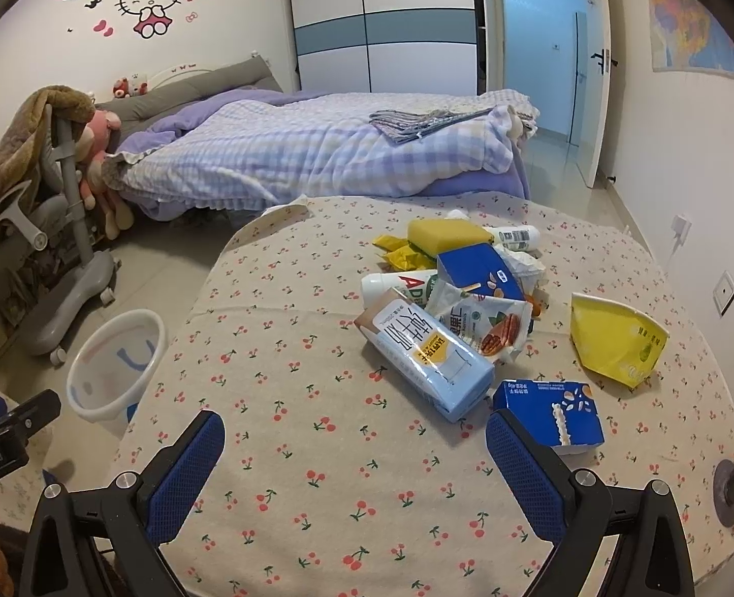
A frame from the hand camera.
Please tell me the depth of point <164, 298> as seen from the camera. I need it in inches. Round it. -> About 35 inches.
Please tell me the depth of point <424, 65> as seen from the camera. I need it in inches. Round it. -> About 73 inches.
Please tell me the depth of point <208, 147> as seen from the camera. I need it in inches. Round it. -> About 32 inches.
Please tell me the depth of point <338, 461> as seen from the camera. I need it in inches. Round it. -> About 8 inches.
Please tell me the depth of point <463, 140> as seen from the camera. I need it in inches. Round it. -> About 17 inches.
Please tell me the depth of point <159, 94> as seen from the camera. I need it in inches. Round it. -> About 50 inches.
